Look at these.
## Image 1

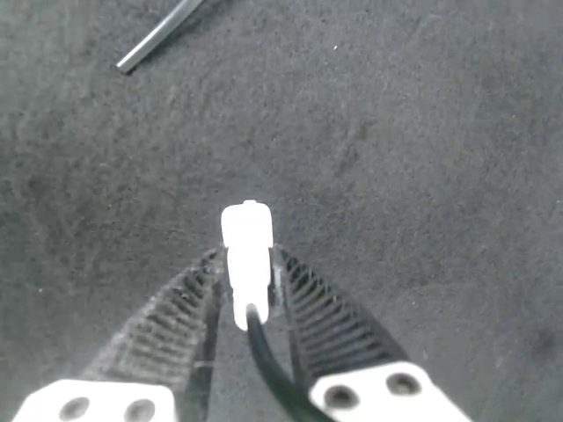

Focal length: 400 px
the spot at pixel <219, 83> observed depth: 14.2cm.
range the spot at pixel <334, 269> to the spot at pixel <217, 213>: 5.2cm.
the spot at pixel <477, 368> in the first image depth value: 17.5cm.
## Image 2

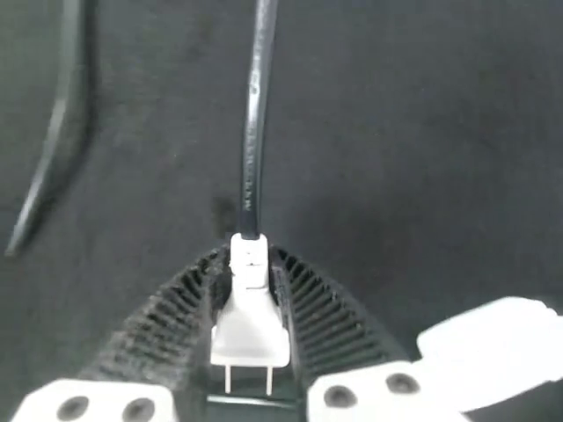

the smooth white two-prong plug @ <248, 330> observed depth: 11.8cm.
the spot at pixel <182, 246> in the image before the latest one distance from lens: 15.2cm.
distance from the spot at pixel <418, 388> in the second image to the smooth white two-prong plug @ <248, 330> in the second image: 5.5cm.
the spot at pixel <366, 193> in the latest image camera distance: 17.0cm.
